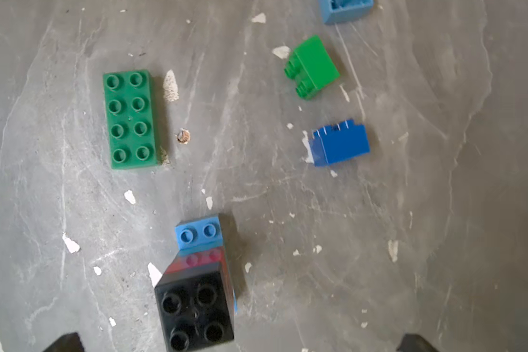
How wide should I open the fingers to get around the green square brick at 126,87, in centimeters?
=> Close to 3 centimeters.
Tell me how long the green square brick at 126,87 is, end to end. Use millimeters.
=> close to 62 millimeters
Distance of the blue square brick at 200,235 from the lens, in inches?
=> The blue square brick at 200,235 sits about 9 inches away.
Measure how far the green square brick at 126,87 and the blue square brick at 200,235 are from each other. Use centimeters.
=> I get 11 centimeters.
